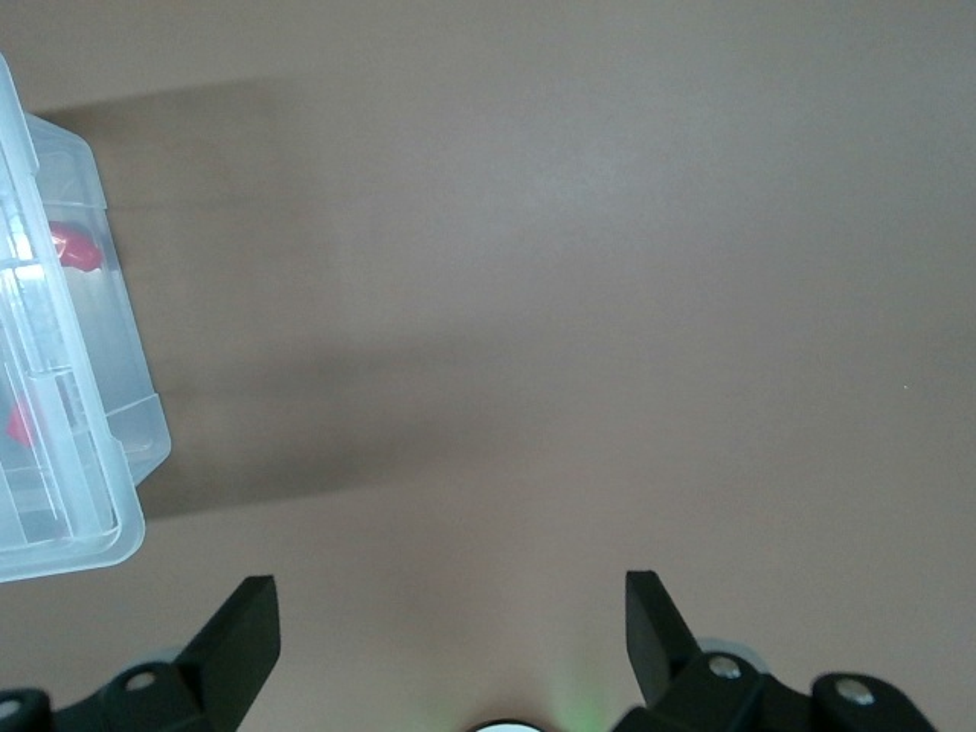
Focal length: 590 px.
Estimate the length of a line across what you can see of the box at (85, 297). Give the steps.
True size ≈ 39.1 cm
Opposite edges: (85, 144), (85, 568)
Size in the image = 568 - 144 = 424 px
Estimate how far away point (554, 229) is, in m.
0.582
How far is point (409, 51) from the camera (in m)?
0.552
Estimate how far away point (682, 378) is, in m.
0.609
